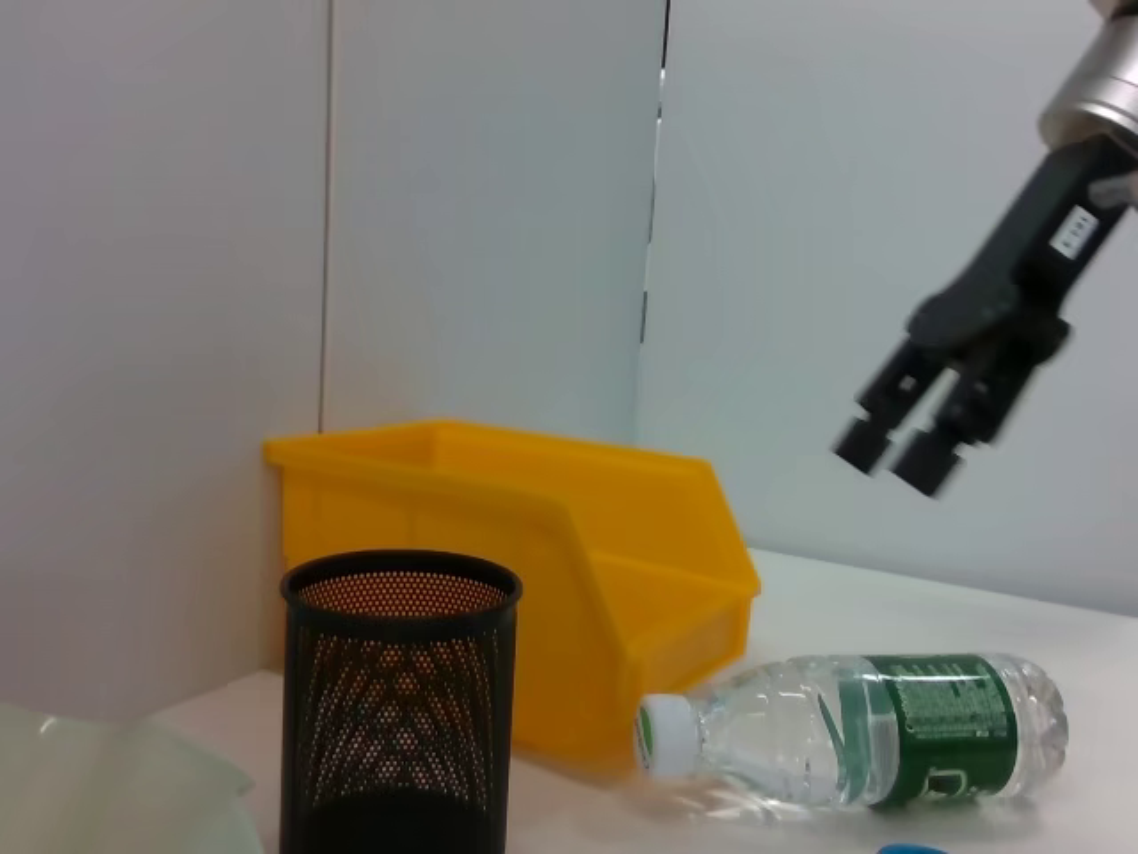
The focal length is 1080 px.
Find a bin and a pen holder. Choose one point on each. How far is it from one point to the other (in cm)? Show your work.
Bin: pixel (536, 554), depth ~ 45.8 cm
Pen holder: pixel (400, 714), depth ~ 34.6 cm
Gap across the image ~ 5.6 cm
Depth gap = 45.8 - 34.6 = 11.2 cm
Distance = sqrt(gap across the image**2 + depth gap**2) = sqrt(5.6**2 + 11.2**2) = 12.5 cm
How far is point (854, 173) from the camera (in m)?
0.82
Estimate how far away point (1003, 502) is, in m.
0.80
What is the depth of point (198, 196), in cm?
48.7
